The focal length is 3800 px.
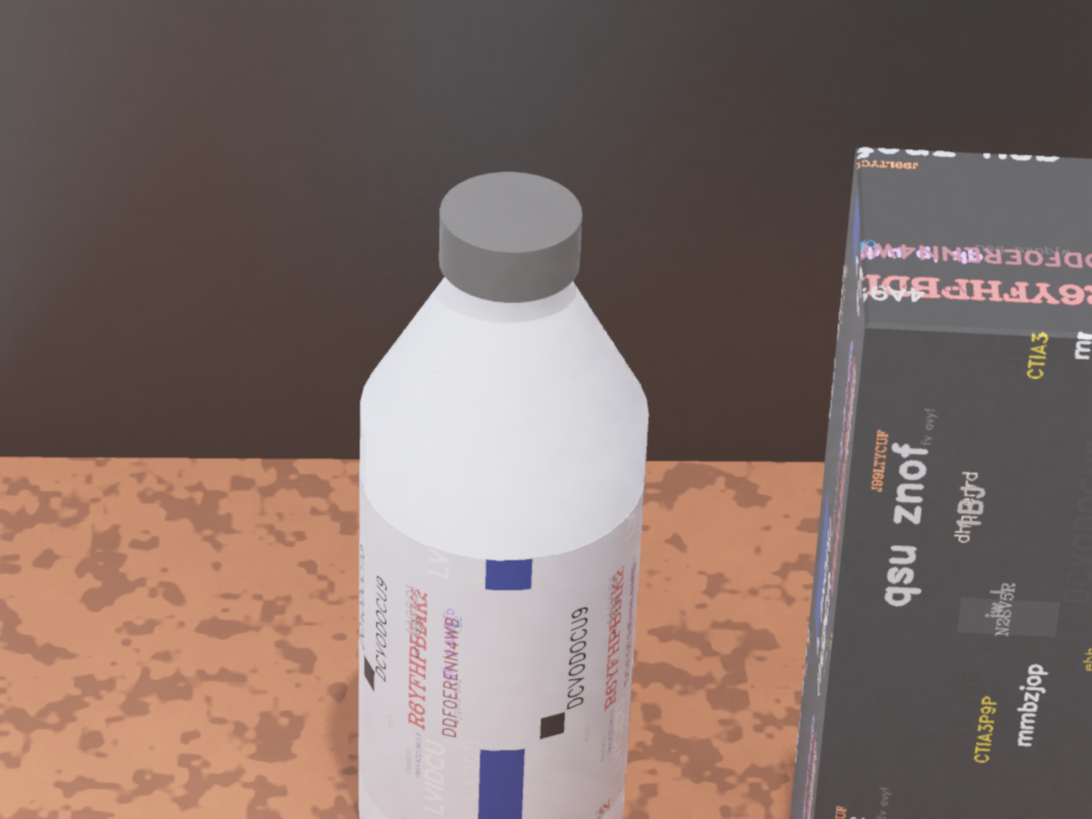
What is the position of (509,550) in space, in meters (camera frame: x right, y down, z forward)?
(-0.008, 0.030, 0.818)

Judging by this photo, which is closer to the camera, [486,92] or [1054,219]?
[1054,219]

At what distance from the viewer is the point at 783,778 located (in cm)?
91.8

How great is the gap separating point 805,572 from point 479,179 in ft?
0.68

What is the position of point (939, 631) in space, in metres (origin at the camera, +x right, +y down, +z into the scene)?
(0.079, 0.044, 0.760)

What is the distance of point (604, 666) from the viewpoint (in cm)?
85.3

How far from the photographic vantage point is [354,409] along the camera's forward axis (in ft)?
3.28

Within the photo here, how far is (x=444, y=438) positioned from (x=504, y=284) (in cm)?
3.8

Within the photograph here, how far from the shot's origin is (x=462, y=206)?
804 millimetres

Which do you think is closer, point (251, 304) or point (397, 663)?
point (397, 663)

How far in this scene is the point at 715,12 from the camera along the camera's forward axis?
930 millimetres

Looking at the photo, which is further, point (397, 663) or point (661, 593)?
point (661, 593)

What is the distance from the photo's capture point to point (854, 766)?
0.78 m

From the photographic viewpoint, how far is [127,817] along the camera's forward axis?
0.90 m

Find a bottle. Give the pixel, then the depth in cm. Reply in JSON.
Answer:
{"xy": [500, 530], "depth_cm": 81.5}

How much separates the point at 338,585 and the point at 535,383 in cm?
17.8

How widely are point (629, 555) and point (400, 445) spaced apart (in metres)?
0.06

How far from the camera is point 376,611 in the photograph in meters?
0.85
